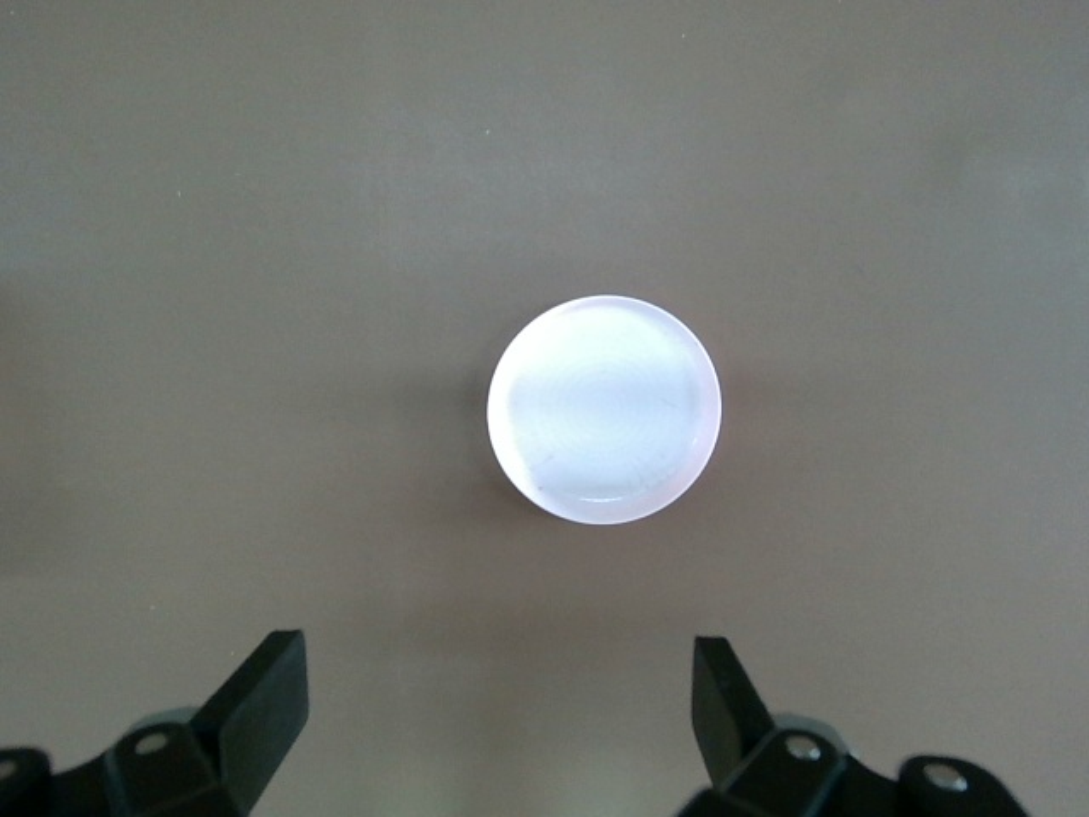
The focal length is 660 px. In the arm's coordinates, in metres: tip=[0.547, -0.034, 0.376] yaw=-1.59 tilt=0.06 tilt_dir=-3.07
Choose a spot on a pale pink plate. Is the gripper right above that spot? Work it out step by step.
Pale pink plate: at (604, 411)
Spot straight below the gripper: (528, 402)
Error right in the picture ≈ 0.063 m
Error up in the picture ≈ -0.008 m
Picture right, in the arm's axes = (cos(yaw), sin(yaw)) = (cos(-1.59), sin(-1.59)) = (-0.019, -1.000)
Picture up, in the arm's axes = (-sin(yaw), cos(yaw)) = (1.000, -0.019)
Move = error right × picture right + error up × picture up = 0.063 × (-0.019, -1.000) + (-0.008) × (1.000, -0.019) = (-0.009, -0.063) m
Target = tip + move = (0.547, -0.034) + (-0.009, -0.063) = (0.538, -0.097) m
Length of the move = √((-0.009)² + (-0.063)²) = 0.064 m
Lined up (within 0.02 m)? 0.064 ≥ 0.02, so no
